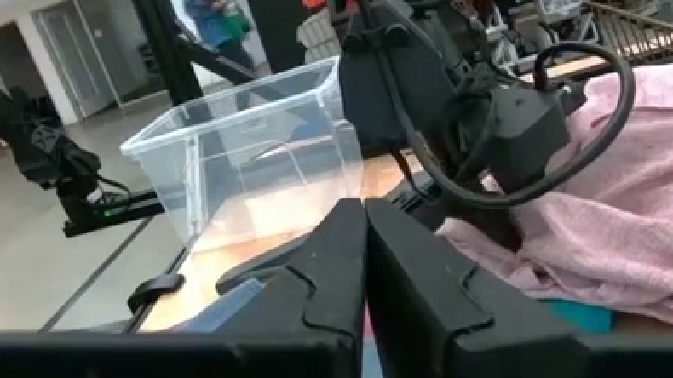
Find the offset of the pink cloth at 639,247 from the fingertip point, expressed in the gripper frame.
Travel 0.177 meters right, 0.116 meters down and 0.170 meters forward.

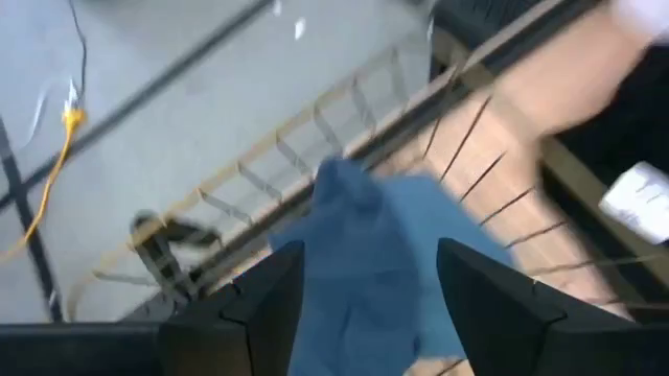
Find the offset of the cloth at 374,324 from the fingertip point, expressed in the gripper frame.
Travel 0.014 meters right, 0.100 meters down and 0.079 meters forward.

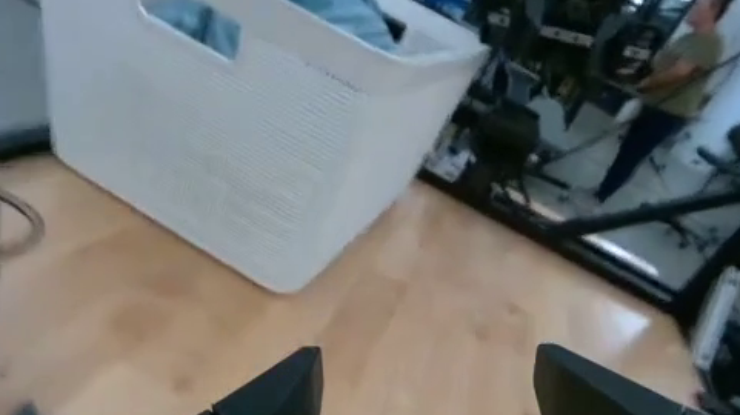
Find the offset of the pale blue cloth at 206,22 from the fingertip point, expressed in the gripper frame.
Travel 0.148 meters left, 0.111 meters up and 0.339 meters forward.

